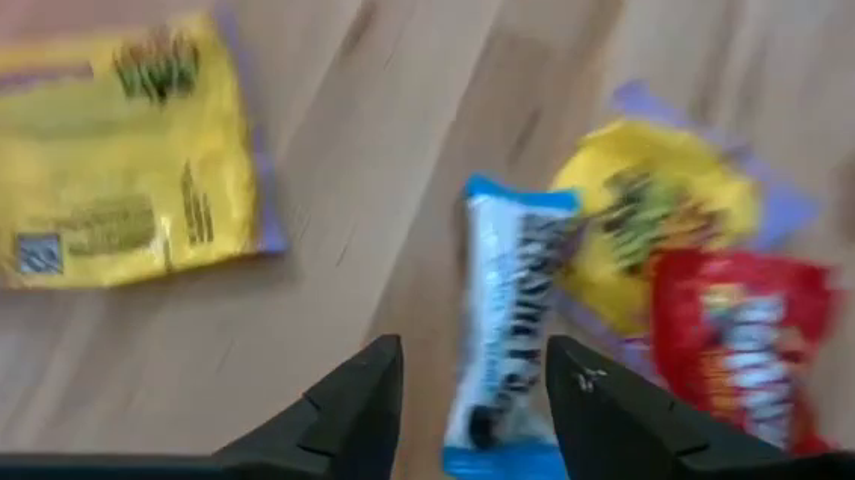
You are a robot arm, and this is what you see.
tool tip to the yellow packet at (115, 172), distance please
No need to be exact. Tell me briefly.
approx 114 millimeters
Is the red packet at (742, 304) sitting left or right of the fingertips? Tell me briefly.
Right.
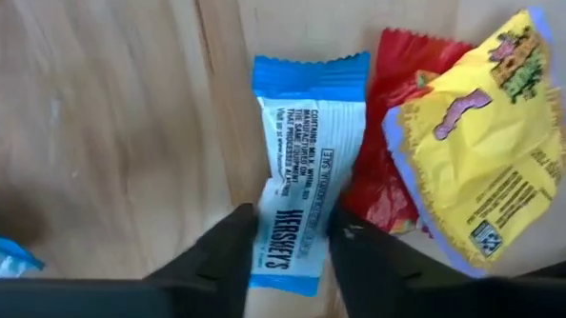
tool tip to the red packet at (417, 57), distance please
No need to be exact. Tell me briefly.
approx 68 millimeters
Is the yellow packet at (476, 141) sitting left or right of the fingertips? Tell me briefly.
Right.
